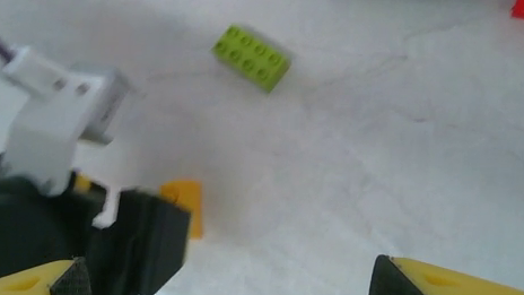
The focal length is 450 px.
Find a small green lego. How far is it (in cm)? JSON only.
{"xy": [241, 50], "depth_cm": 39.1}
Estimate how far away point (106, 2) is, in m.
0.481
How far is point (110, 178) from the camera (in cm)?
41.4
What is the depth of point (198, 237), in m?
0.367
